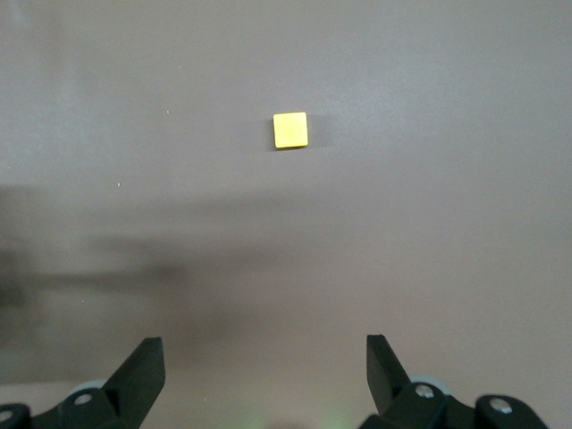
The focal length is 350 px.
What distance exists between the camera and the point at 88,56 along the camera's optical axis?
566mm

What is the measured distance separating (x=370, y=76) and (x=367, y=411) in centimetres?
61.4

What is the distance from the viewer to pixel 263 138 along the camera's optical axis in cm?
57.7

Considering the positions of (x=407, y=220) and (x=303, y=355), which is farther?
(x=303, y=355)

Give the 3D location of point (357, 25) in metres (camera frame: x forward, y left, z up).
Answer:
(0.536, -0.109, 0.297)

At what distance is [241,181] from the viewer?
0.59 meters

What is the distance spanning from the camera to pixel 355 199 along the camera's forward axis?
58.8cm

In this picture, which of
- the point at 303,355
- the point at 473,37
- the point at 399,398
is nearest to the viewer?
the point at 399,398

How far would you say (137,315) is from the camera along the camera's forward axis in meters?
0.65

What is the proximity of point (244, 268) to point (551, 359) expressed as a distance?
1.915 feet

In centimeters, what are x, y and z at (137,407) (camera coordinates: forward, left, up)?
(12.8, 5.7, -7.2)

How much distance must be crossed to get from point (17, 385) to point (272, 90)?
77.0 cm

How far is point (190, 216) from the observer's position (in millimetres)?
609

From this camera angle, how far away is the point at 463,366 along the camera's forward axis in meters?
0.64

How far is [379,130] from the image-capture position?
1.852 feet

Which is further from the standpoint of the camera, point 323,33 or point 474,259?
point 474,259

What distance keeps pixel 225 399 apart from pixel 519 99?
746 mm

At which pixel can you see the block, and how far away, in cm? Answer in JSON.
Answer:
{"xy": [290, 131], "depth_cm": 53.2}
